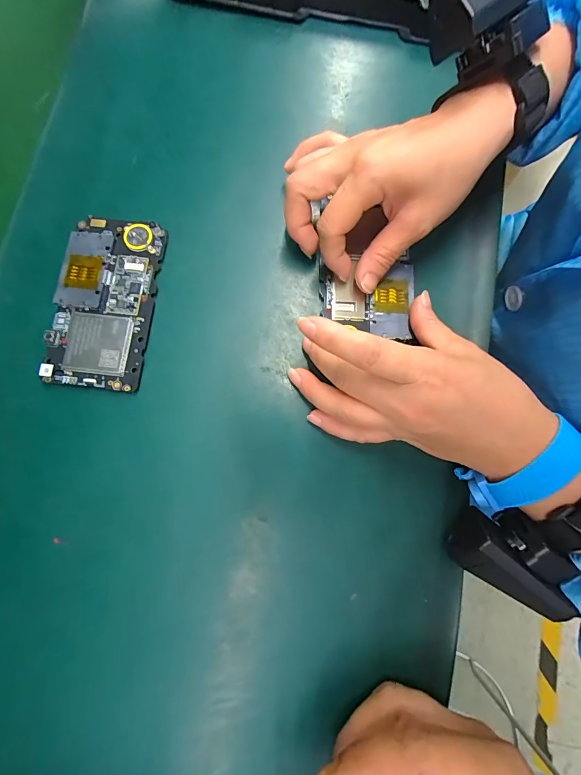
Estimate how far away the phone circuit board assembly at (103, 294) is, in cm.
24.9
